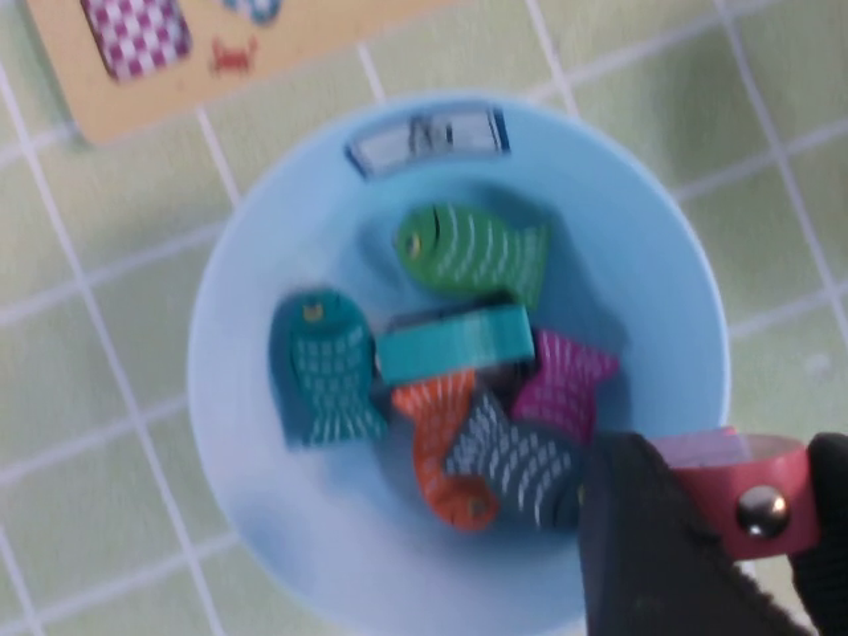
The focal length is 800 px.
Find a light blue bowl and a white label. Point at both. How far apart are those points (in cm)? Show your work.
Light blue bowl: pixel (623, 252), depth ~ 19.9 cm
White label: pixel (427, 135), depth ~ 19.2 cm
Difference across the image ~ 5.5 cm
Depth difference = 19.9 - 19.2 = 0.7 cm
Distance = sqrt(difference across the image**2 + depth difference**2) = sqrt(5.5**2 + 0.7**2) = 5.5 cm
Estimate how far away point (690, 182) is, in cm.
22.5
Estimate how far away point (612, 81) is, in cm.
22.5
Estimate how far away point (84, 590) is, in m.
0.228
